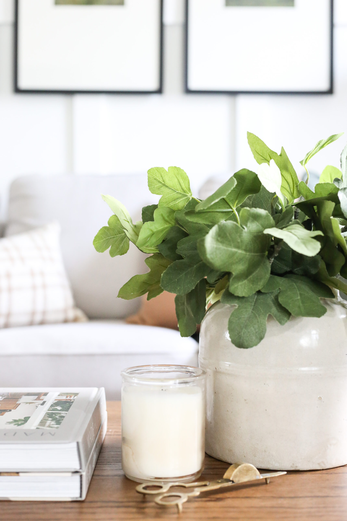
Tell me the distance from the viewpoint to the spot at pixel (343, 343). 26.4 inches
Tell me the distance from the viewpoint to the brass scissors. 25.0 inches
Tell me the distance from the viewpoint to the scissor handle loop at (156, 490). 24.7 inches
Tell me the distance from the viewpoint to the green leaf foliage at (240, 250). 24.1 inches
